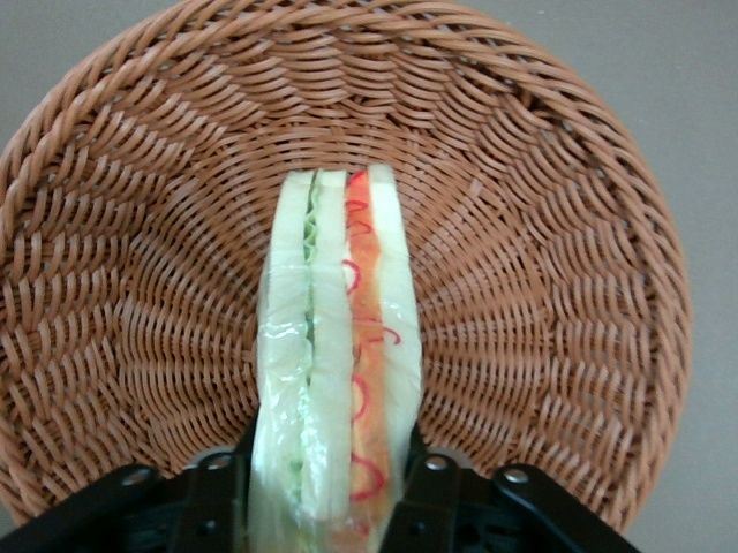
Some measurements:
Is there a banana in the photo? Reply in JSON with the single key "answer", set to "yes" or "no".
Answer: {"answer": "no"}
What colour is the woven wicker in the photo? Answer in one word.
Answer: Brown
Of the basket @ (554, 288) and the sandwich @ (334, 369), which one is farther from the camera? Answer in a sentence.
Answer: My answer is the basket.
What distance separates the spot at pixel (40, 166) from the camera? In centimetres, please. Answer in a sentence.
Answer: I'd say 16.5 cm.
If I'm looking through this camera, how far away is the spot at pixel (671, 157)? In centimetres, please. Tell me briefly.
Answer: 22.2 cm.
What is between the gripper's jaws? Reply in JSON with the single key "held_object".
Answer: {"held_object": "sandwich"}
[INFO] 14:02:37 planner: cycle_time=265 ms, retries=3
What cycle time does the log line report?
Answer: The log line reports a cycle time of 265 ms.
